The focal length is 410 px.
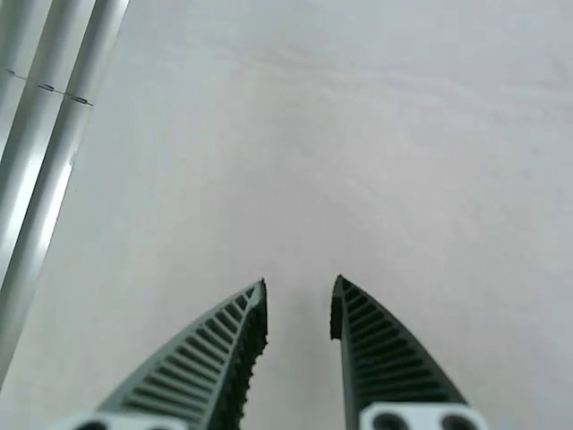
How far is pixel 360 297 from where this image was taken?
4.43 inches

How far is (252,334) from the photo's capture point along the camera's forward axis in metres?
0.109

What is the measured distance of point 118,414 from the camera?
77 millimetres

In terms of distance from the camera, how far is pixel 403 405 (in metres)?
0.078

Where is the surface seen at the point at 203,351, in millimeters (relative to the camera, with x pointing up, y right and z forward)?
(-33, -17, 94)

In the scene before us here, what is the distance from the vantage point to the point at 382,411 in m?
0.075

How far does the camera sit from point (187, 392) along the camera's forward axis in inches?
3.28

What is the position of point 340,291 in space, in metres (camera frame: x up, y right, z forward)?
(-0.024, 0.018, 0.119)

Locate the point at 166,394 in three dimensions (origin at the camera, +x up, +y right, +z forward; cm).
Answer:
(-3.7, -2.3, 8.3)

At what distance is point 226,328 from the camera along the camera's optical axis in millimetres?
102

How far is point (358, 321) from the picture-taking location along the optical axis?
10.5 centimetres

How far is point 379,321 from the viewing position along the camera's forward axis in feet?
0.337
